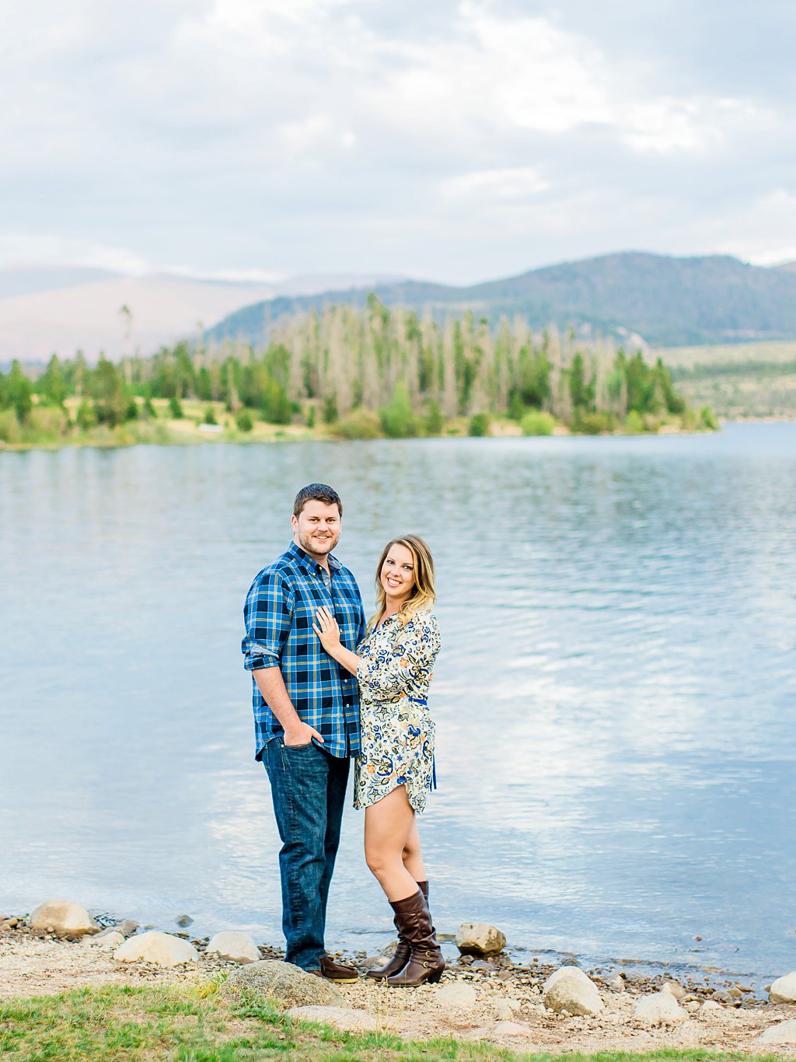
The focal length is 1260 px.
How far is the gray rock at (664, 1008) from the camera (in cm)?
807.0
